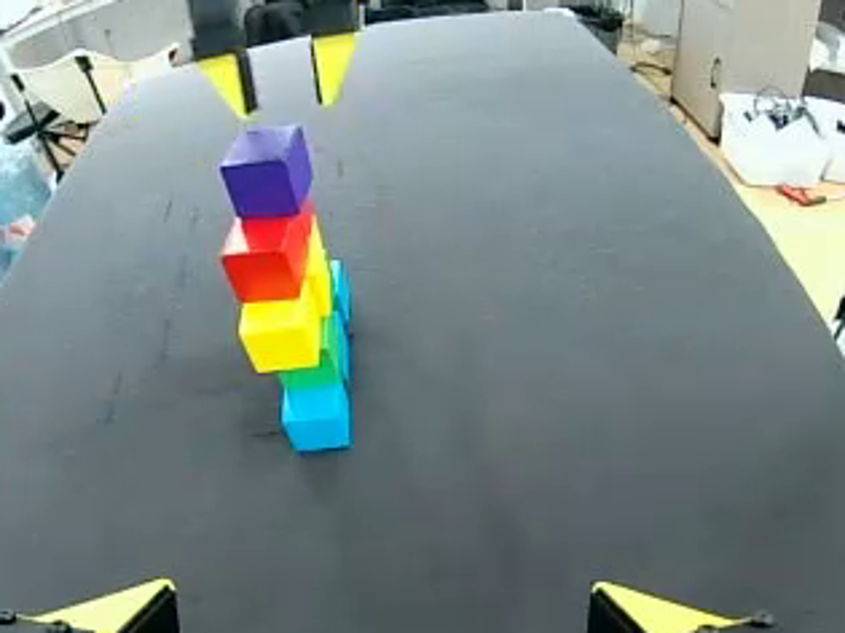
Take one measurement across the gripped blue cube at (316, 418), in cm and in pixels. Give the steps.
Actual size ≈ 3.4 cm
Edge pixels: (283, 418), (350, 418)
Size in the image = 350 - 283 = 67 px
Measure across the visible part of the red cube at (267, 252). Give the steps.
Actual size ≈ 3.7 cm
Edge pixels: (265, 219), (272, 299)
Size in the image = √((272 - 265)² + (299 - 219)²) = 80 px
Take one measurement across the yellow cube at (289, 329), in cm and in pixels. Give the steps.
Actual size ≈ 3.7 cm
Edge pixels: (244, 343), (321, 320)
Size in the image = √((321 - 244)² + (343 - 320)²) = 80 px
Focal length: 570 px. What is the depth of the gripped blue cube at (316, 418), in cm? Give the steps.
Depth = focal length × actual size / size in the image = 570 × 3.4 / 67 = 28.9 cm
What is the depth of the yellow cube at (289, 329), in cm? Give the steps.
Depth = focal length × actual size / size in the image = 570 × 3.7 / 80 = 26.4 cm
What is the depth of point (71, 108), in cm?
170.2
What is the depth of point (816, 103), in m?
1.494
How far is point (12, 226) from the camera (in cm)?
174.9
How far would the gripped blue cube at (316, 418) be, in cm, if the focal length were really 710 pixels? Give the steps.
Depth = focal length × actual size / size in the image = 710 × 3.4 / 67 = 36.0 cm
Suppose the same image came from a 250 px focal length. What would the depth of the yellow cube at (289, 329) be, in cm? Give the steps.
Depth = focal length × actual size / size in the image = 250 × 3.7 / 80 = 11.6 cm
